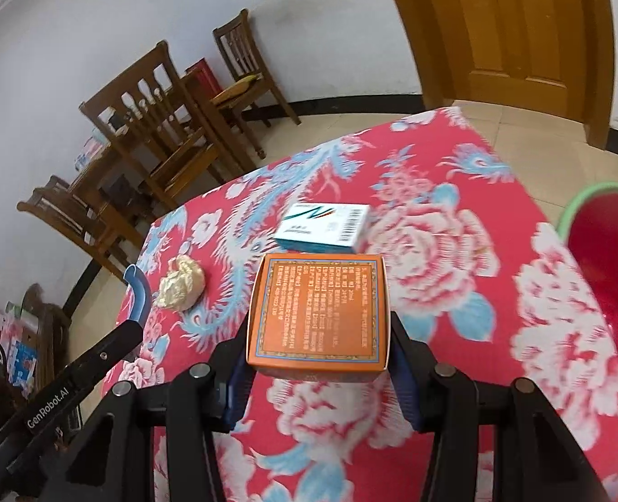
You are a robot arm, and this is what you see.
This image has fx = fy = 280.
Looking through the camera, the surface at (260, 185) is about 0.398 m away.
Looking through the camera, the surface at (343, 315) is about 0.092 m away.
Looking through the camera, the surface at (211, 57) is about 1.705 m away.
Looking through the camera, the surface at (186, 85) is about 1.039 m away.
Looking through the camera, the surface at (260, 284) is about 0.103 m away.
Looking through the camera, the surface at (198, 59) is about 1.792 m away.
